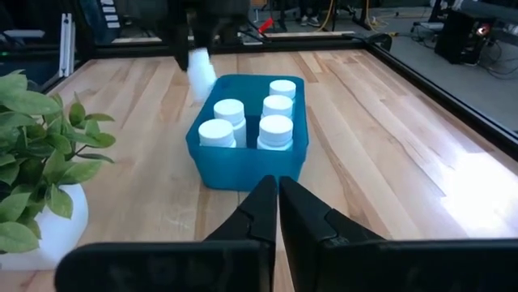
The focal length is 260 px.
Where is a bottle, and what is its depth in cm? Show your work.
Pixel: (276, 125)
Opposite edges: (259, 133), (292, 133)
Apparent size = 292 - 259 = 33 px
Real size ≈ 3.5 cm
Distance from the camera = focal length × real size / apparent size = 260 × 3.5 / 33 = 27.6 cm
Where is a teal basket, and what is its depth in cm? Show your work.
Pixel: (232, 167)
Opposite edges: (188, 133), (307, 133)
Apparent size = 307 - 188 = 119 px
Real size ≈ 12.9 cm
Distance from the camera = focal length × real size / apparent size = 260 × 12.9 / 119 = 28.2 cm
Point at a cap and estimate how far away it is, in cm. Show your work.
Pixel: (229, 108)
Opposite edges: (214, 111), (244, 111)
Apparent size = 244 - 214 = 30 px
Real size ≈ 3.5 cm
Distance from the camera = focal length × real size / apparent size = 260 × 3.5 / 30 = 30.3 cm
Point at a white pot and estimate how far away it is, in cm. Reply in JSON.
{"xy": [61, 229], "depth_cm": 22.0}
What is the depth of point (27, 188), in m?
0.178
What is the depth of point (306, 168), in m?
0.333
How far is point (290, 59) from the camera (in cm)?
65.7
